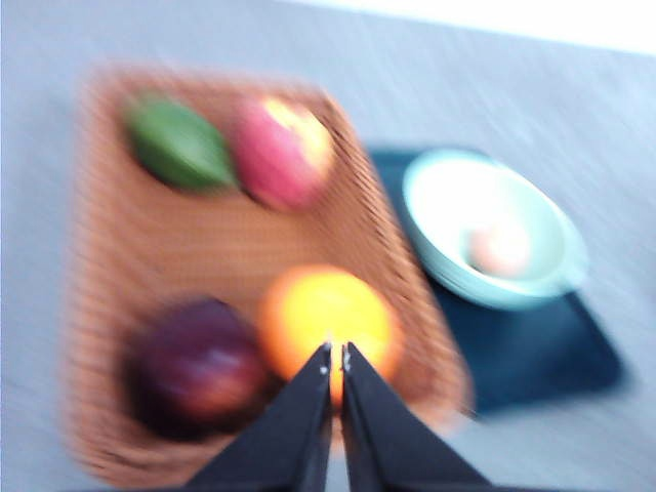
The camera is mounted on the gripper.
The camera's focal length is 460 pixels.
[INFO] the spot at (263, 359) depth estimate: 10.3 inches
[INFO] closer one (the spot at (621, 197), the spot at (496, 474)): the spot at (496, 474)
[INFO] viewer distance to the spot at (261, 265): 13.4 inches
[INFO] 3D dist the spot at (621, 197) to the spot at (263, 359): 19.1 inches
[INFO] the spot at (26, 473) camera depth: 9.2 inches
